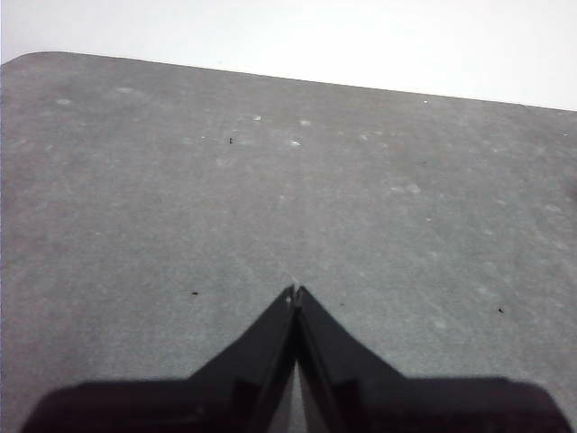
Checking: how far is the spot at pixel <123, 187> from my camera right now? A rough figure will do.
15 inches

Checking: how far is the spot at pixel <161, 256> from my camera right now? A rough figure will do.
12 inches

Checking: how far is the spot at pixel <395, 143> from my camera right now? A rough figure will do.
21 inches

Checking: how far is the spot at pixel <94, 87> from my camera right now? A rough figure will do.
22 inches

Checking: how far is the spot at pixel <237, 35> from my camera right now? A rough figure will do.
27 inches

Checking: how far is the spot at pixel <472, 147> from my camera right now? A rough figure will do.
22 inches

